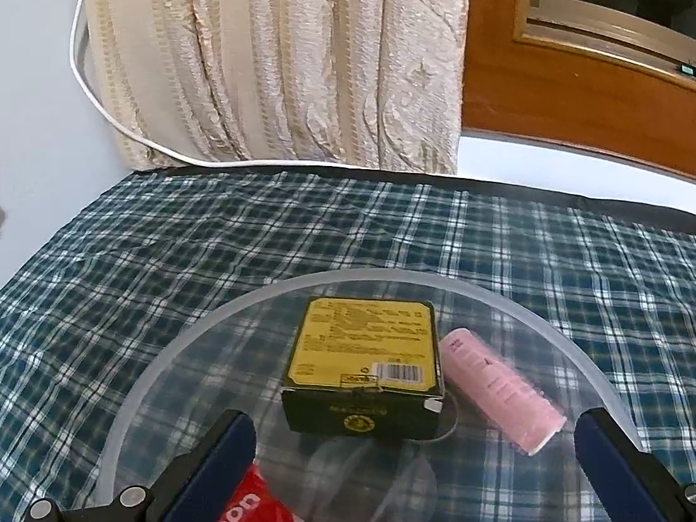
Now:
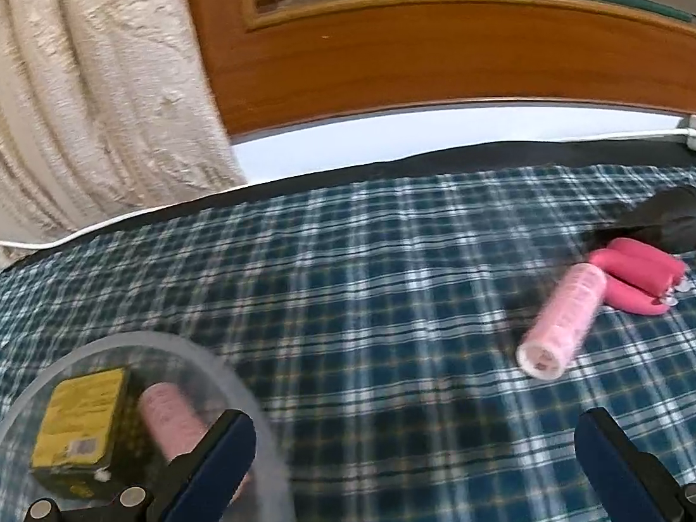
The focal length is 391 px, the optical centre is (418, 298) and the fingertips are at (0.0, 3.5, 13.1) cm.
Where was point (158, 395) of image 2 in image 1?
[466, 339]
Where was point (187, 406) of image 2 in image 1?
[500, 358]
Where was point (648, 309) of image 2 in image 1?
out of view
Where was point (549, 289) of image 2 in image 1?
out of view
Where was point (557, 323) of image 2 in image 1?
out of view
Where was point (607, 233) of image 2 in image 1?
out of view
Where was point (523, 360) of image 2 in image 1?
out of view
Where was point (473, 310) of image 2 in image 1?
[686, 334]
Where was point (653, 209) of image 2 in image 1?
out of view
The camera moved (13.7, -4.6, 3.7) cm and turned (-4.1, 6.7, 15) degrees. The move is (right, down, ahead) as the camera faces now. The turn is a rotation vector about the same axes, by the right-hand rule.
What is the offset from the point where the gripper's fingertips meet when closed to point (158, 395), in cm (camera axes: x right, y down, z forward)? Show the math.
Match in image 1: (466, 339)
Lens distortion: too large to triangulate
Depth ≈ 16.1 cm
Right of the camera ≈ -13.2 cm
Down from the camera ≈ 4.9 cm
From the fingertips = (right, down, depth) − fingertips = (-13.2, 4.9, 16.1) − (0.0, 3.5, 13.1) = (-13.2, 1.4, 3.0) cm
Between the fingers? no
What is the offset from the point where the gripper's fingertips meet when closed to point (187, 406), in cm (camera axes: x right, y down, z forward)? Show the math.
Match in image 1: (500, 358)
Lens distortion: too large to triangulate
Depth ≈ 16.4 cm
Right of the camera ≈ -11.5 cm
Down from the camera ≈ 5.4 cm
From the fingertips = (right, down, depth) − fingertips = (-11.5, 5.4, 16.4) − (0.0, 3.5, 13.1) = (-11.5, 1.9, 3.3) cm
Between the fingers? no
